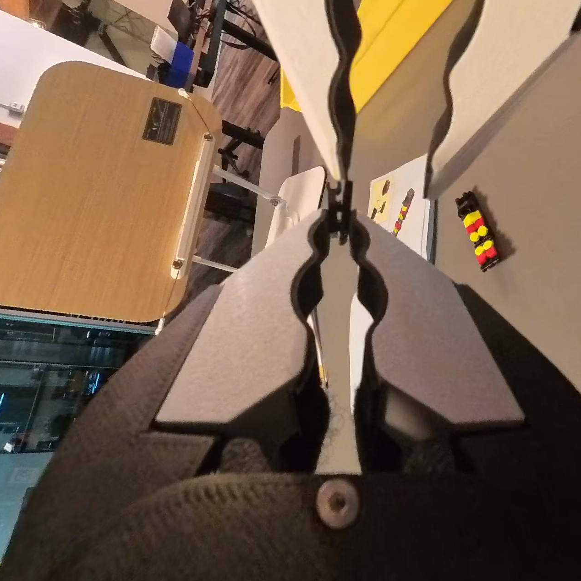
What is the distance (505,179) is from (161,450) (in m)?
0.309

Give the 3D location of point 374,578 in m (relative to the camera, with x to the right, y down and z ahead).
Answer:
(0.011, 0.034, 0.046)

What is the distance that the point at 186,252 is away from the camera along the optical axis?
19.99 inches

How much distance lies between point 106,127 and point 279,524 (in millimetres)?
594

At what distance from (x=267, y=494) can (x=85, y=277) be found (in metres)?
0.509

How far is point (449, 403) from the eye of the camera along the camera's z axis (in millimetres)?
66

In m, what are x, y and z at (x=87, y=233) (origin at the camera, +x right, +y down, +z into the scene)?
(-0.250, -0.078, 0.506)

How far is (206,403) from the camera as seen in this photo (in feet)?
0.238

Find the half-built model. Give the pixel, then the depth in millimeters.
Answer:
[481, 232], 275 millimeters

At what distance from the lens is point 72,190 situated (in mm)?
509

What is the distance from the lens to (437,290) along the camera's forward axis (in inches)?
3.54

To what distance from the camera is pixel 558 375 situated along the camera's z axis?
68 millimetres

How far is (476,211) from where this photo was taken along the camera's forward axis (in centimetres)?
28.2

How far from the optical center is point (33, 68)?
4.780 m
